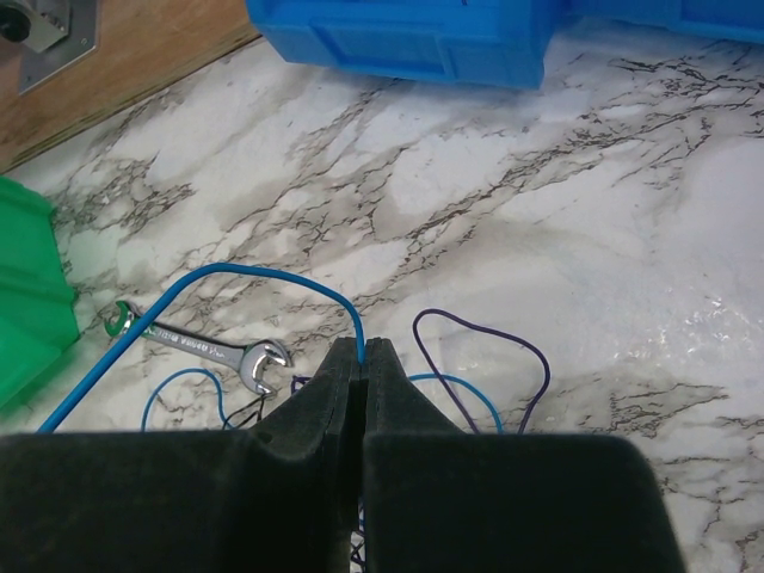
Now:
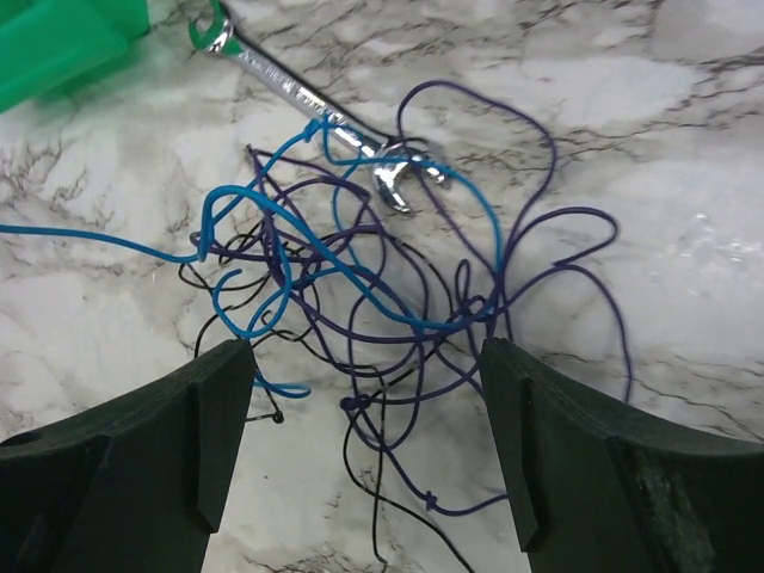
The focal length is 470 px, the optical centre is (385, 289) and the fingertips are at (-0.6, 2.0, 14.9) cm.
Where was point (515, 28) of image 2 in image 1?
[301, 253]
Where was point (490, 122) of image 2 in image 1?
[305, 313]
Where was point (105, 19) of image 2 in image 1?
[43, 340]
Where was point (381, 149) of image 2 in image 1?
[241, 357]
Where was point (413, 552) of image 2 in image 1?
out of view
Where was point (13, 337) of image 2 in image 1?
out of view
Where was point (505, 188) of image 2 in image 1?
[326, 350]
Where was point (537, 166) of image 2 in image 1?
[341, 329]
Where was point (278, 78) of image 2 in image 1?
[168, 335]
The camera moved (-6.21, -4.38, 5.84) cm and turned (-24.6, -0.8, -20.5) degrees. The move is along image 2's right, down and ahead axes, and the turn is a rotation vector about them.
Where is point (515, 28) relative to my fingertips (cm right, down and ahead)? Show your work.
Match in image 1: (301, 253)
Lens distortion: small
Corrected for the turn = (301, 253) rotated by (24.6, 0.8, 20.5) degrees = (356, 1)
Shift in x = 356 − 515 = -159 px
Pixels from centre = 356 − 385 = -29 px
Depth = (focal length × move right − pixels from centre × move ahead) ÷ shift = (470 × (-6.21) − (-29) × 5.84) ÷ (-159) = (-2918.7 − (-169.36)) ÷ (-159) = -2749.34 ÷ (-159) = 17.3 cm
Right of the camera = (x − centre x) × depth ÷ focal length = (515 − 385) × 17.3 ÷ 470 = 4.8 cm
Down from the camera = (y − centre y) × depth ÷ focal length = (28 − 289) × 17.3 ÷ 470 = -9.6 cm
Offset = (right, down, depth) − fingertips = (4.8, -9.6, 17.3) − (-0.6, 2.0, 14.9) = (5.4, -11.6, 2.4) cm
Between the fingers? no
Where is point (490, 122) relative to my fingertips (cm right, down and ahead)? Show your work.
Match in image 1: (305, 313)
Lens distortion: small
Corrected for the turn = (305, 313) rotated by (24.6, 0.8, 20.5) degrees = (340, 75)
Shift in x = 340 − 490 = -150 px
Pixels from centre = 340 − 385 = -45 px
Depth = (focal length × move right − pixels from centre × move ahead) ÷ shift = (470 × (-6.21) − (-45) × 5.84) ÷ (-150) = (-2918.7 − (-262.8)) ÷ (-150) = -2655.9 ÷ (-150) = 17.7 cm
Right of the camera = (x − centre x) × depth ÷ focal length = (490 − 385) × 17.7 ÷ 470 = 4.0 cm
Down from the camera = (y − centre y) × depth ÷ focal length = (122 − 289) × 17.7 ÷ 470 = -6.3 cm
Offset = (right, down, depth) − fingertips = (4.0, -6.3, 17.7) − (-0.6, 2.0, 14.9) = (4.6, -8.3, 2.8) cm
Between the fingers? no
